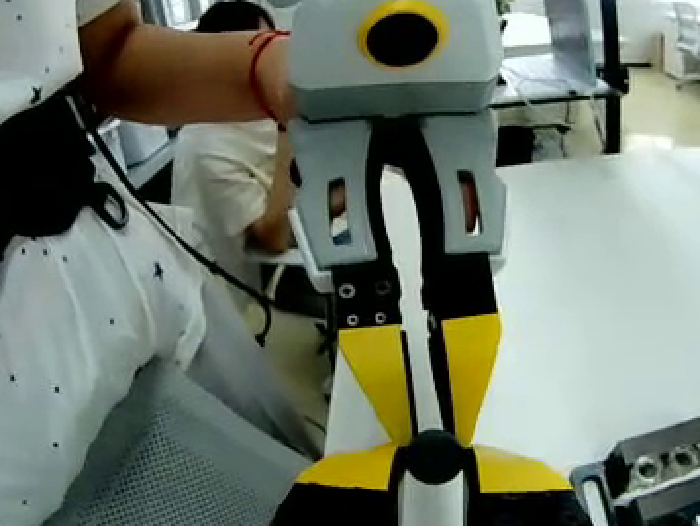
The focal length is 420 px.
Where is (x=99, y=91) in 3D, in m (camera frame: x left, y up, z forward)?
(0.233, 0.147, 0.302)

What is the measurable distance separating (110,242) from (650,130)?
2.97 meters

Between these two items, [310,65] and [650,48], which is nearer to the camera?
[310,65]

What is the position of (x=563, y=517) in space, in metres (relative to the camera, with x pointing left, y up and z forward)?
(-0.039, -0.050, 0.062)

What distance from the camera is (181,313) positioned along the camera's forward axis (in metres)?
0.28

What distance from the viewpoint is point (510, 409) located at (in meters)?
0.30

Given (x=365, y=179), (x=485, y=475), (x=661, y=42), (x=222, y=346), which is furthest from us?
(x=661, y=42)

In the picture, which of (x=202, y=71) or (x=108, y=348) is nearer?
(x=108, y=348)

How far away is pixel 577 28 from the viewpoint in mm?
576

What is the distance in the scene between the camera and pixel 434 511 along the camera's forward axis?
0.831ft

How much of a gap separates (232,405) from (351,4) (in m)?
0.30

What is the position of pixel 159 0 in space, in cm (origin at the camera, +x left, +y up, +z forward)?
(95.4, 118.9, 152.9)

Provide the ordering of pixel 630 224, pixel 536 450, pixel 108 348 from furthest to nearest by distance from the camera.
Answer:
pixel 630 224 → pixel 536 450 → pixel 108 348

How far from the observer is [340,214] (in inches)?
6.05

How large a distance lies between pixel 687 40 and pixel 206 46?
4271 millimetres

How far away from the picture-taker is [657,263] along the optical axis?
36.6 centimetres

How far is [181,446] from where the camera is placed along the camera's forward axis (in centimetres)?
24.5

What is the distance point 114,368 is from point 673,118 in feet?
10.99

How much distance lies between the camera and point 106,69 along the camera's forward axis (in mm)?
290

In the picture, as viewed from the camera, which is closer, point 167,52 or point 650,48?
point 167,52

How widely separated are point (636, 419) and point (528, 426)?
8.8 cm

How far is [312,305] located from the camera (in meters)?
1.14

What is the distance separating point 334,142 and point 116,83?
26.3cm
